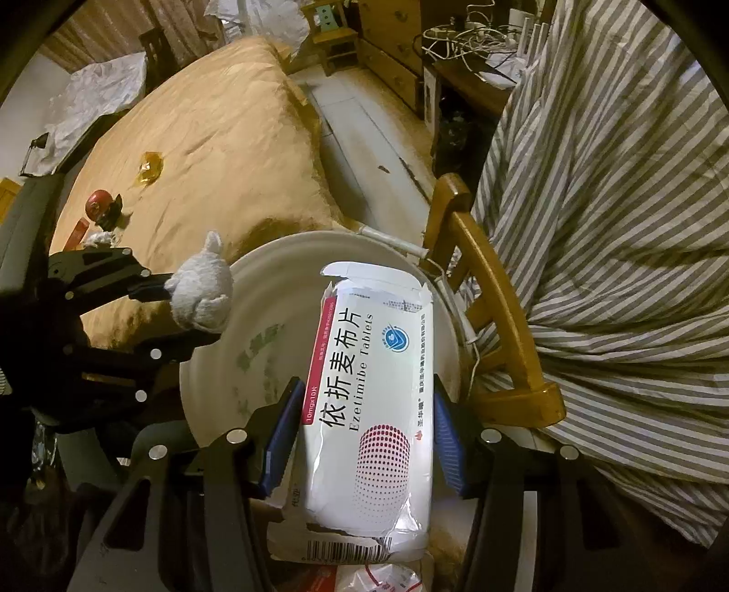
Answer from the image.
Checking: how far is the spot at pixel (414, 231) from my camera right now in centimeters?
85.7 centimetres.

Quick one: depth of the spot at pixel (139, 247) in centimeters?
33.5 centimetres.

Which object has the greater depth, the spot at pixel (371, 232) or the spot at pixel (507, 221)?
The spot at pixel (507, 221).

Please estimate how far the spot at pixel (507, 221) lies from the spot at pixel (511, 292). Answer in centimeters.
35.5 centimetres.

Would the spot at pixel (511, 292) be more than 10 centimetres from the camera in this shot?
Yes.

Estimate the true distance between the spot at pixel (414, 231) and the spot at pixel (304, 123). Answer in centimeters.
48.7 centimetres.

